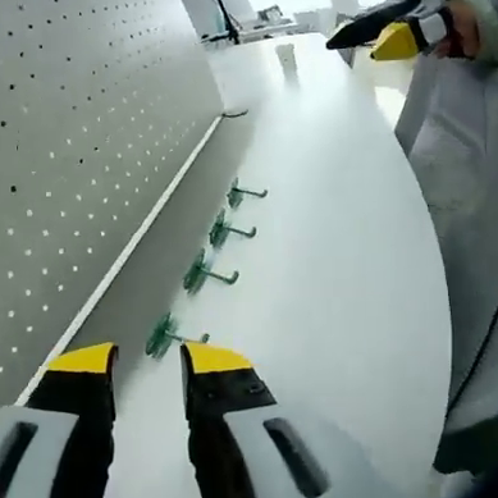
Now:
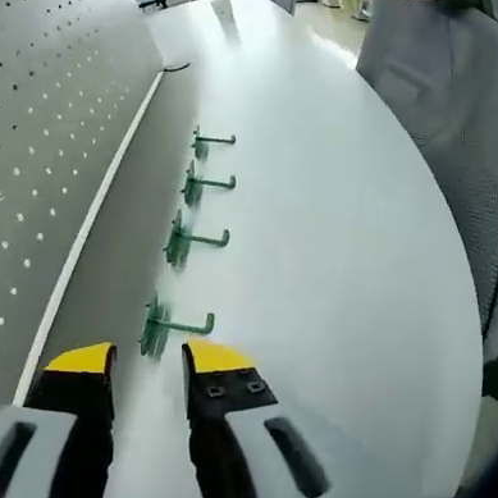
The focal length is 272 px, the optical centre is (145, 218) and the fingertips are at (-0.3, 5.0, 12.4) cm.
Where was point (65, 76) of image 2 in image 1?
[120, 102]
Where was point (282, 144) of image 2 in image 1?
[307, 201]
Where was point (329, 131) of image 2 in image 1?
[353, 194]
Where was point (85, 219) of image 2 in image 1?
[117, 259]
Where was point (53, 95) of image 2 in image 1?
[106, 118]
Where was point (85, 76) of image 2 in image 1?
[138, 105]
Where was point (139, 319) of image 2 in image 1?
[149, 329]
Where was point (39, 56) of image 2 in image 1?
[97, 83]
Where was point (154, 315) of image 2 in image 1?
[163, 326]
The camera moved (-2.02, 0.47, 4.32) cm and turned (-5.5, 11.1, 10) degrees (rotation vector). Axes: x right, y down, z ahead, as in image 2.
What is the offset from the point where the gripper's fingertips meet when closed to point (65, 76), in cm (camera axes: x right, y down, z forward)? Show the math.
In image 1: (120, 102)
Lens distortion: too large to triangulate
Depth ≈ 24.3 cm
Right of the camera ≈ -8.2 cm
Down from the camera ≈ -14.6 cm
From the fingertips = (right, down, depth) - fingertips = (-8.2, -14.6, 24.3) - (-0.3, 5.0, 12.4) = (-7.9, -19.6, 11.9) cm
If I closed now, would that point be between the fingertips? no
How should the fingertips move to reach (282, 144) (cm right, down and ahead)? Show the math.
In image 1: (307, 201)
Lens distortion: too large to triangulate
Depth ≈ 24.2 cm
Right of the camera ≈ 13.8 cm
Down from the camera ≈ -7.5 cm
From the fingertips = (right, down, depth) - fingertips = (13.8, -7.5, 24.2) - (-0.3, 5.0, 12.4) = (14.1, -12.5, 11.8) cm
If I closed now, would that point be between the fingertips? no
